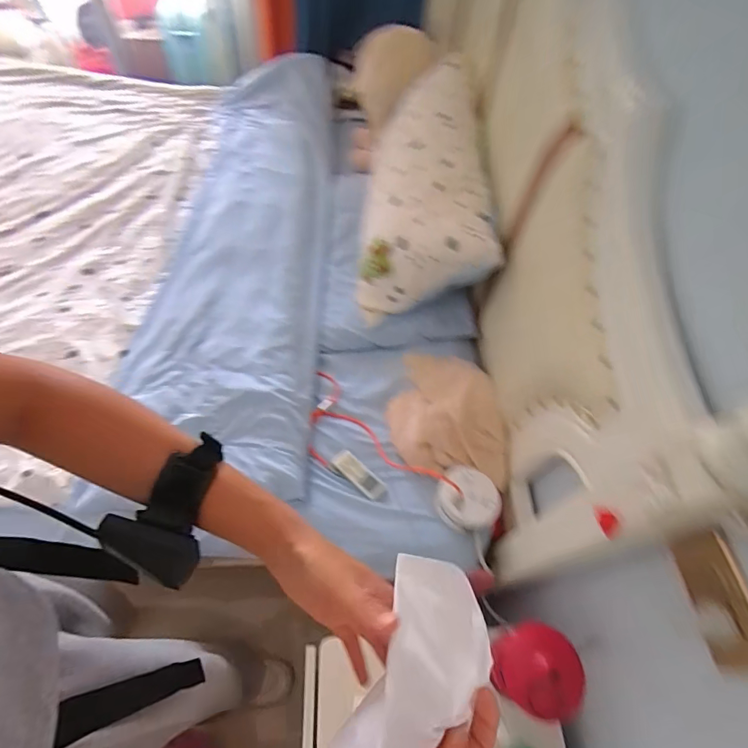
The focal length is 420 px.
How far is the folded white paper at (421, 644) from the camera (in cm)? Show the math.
Edge pixels: (450, 563), (382, 747)
True size ≈ 12.3 cm
Size in the image = sqrt((450 - 382)^2 + (747 - 563)^2) = 196 px
Depth = focal length * true size / size in the image = 420 * 12.3 / 196 = 26.4 cm
